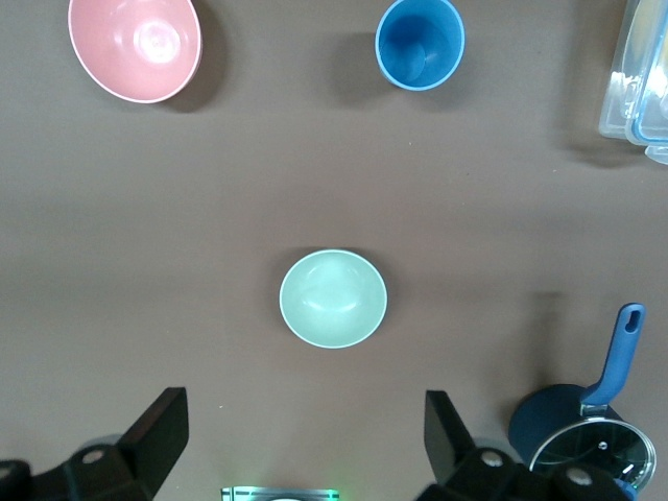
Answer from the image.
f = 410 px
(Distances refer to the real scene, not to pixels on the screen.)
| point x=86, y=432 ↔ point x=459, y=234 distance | 65.1 centimetres |
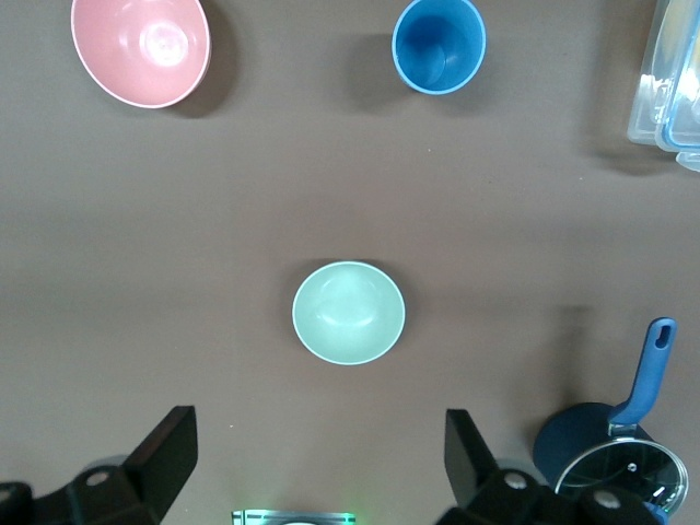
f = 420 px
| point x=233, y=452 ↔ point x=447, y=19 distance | 63.4 centimetres |
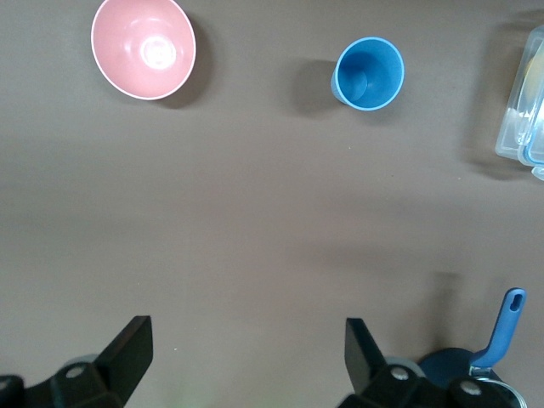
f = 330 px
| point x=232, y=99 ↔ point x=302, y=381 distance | 53.4 centimetres |
